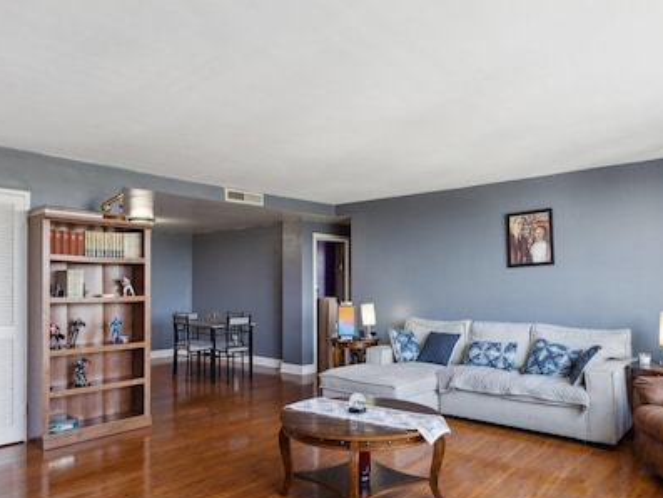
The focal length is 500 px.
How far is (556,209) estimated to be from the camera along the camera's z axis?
5.28m

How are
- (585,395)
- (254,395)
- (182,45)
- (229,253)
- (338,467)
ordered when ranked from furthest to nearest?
(229,253)
(254,395)
(585,395)
(338,467)
(182,45)

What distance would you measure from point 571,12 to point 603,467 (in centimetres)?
301

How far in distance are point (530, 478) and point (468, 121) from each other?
2.52 meters

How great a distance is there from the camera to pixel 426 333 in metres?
5.71

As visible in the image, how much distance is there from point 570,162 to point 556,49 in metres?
2.57

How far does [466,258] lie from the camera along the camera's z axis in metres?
5.88

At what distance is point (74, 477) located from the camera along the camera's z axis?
3339mm

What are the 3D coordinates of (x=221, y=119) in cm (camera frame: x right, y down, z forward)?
(-77, -89, 361)

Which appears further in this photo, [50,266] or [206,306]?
[206,306]

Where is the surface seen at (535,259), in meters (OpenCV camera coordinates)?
(2.20, 0.13, 5.36)

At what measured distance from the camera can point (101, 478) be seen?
3299mm

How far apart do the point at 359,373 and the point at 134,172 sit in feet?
9.79

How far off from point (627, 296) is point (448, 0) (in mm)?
3836

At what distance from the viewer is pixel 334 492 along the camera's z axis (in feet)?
9.53

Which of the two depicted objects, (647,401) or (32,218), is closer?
(647,401)

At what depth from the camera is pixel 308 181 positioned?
18.6 feet

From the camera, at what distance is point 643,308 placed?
4676 millimetres

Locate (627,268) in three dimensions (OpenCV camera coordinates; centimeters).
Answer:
(287, 20, 481)

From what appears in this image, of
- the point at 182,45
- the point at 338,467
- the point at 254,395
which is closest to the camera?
the point at 182,45

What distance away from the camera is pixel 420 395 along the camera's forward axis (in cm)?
466

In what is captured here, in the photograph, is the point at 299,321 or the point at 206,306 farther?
the point at 206,306

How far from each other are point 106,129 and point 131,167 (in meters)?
1.22
